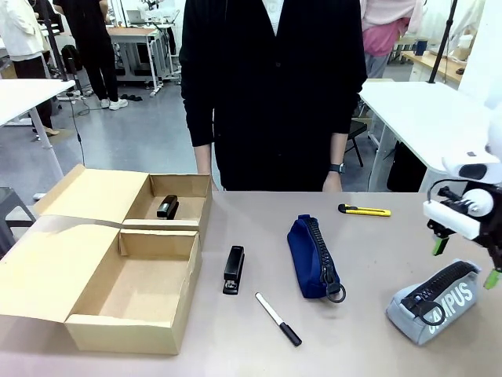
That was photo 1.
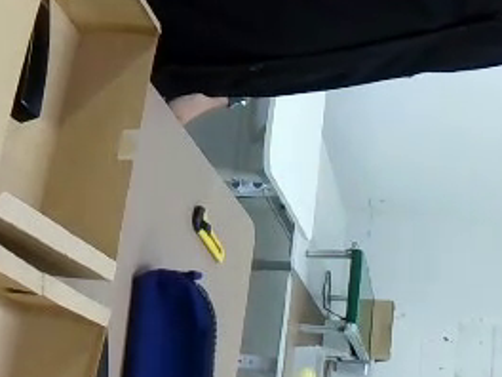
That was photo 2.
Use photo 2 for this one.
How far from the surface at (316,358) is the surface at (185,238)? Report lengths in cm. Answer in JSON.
{"result_cm": 157.9}
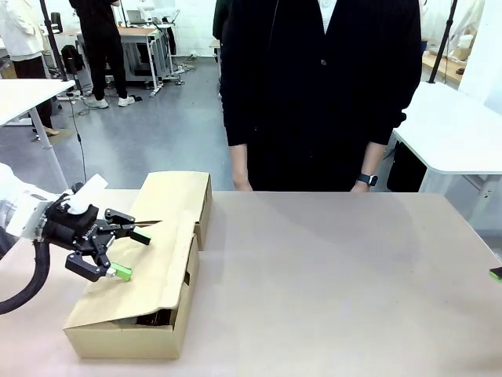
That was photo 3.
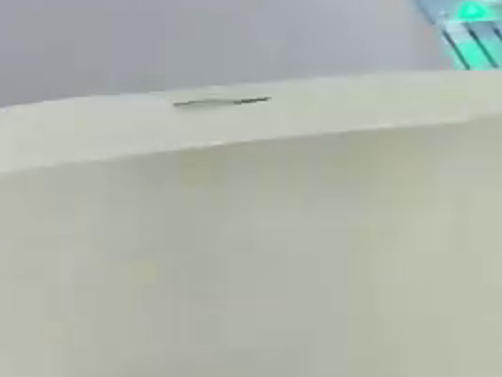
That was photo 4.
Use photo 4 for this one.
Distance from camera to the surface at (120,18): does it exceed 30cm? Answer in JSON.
{"result": true}
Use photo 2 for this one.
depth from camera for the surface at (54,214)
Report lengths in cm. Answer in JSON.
{"result_cm": 58.3}
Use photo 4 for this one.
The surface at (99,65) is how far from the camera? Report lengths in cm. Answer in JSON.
{"result_cm": 44.9}
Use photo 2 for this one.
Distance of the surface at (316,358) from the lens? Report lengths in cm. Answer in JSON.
{"result_cm": 239.5}
